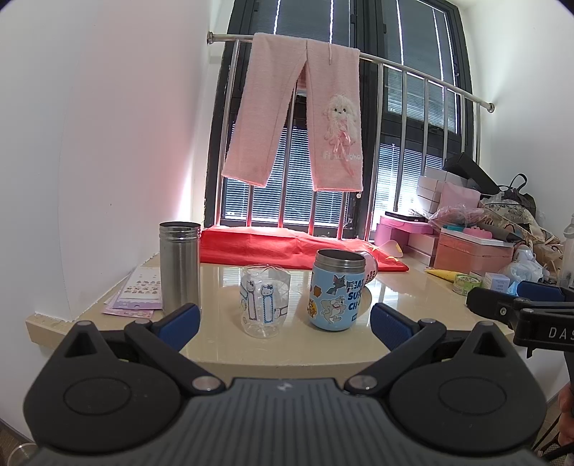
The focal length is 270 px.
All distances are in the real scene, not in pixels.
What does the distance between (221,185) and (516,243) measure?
45.56 inches

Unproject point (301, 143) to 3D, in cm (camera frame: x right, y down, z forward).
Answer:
(6.2, -40.1, 107.8)

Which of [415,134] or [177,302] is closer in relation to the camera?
[177,302]

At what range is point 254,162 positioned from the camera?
0.960 metres

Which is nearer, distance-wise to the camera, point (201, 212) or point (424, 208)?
point (424, 208)

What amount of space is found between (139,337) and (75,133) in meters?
0.374

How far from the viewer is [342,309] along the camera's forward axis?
378 mm

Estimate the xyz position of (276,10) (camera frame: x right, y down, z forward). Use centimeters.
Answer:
(-5.2, -119.5, 102.5)

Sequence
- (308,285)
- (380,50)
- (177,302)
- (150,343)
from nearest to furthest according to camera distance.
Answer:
(150,343) → (177,302) → (308,285) → (380,50)

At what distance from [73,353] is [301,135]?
44.11 inches

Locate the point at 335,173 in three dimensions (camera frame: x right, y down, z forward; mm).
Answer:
(188, -250, 1000)

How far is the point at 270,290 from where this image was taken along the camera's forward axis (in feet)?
1.133

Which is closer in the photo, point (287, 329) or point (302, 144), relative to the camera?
point (287, 329)

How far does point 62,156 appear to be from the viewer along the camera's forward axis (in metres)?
0.259

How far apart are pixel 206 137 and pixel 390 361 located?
118.2cm

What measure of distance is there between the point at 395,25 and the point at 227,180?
4.329 ft

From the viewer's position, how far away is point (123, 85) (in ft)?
1.255

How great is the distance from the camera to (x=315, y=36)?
3.530 ft

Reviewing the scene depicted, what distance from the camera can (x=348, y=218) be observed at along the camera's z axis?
4.096 feet

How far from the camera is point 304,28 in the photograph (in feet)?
3.481

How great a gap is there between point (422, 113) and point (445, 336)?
1387mm

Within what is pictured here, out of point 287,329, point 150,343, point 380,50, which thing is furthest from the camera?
point 380,50

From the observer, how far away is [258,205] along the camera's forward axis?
113.8 cm
